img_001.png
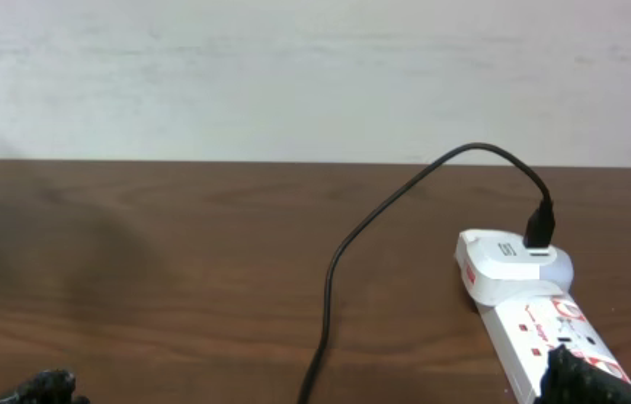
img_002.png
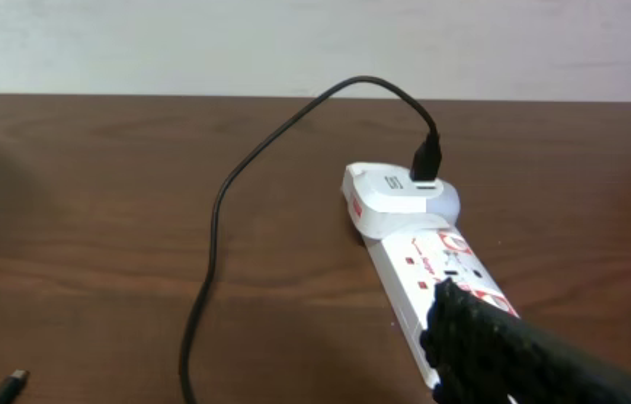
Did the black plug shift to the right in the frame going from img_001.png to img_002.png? no
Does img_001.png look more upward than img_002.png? yes
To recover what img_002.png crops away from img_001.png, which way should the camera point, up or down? up
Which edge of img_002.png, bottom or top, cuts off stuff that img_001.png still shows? top
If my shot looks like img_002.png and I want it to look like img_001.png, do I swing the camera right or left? left
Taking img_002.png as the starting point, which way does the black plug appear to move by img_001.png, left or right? right
